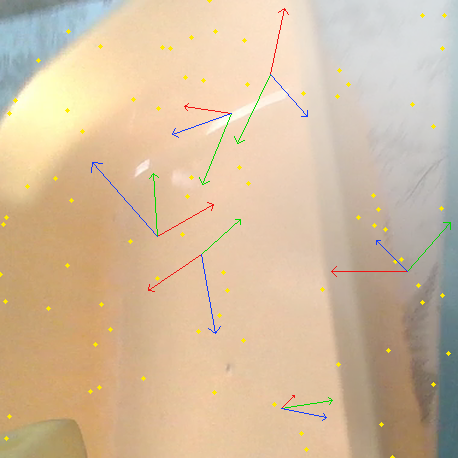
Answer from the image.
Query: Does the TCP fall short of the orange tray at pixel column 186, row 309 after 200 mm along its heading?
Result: no
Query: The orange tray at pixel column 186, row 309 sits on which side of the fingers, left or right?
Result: left
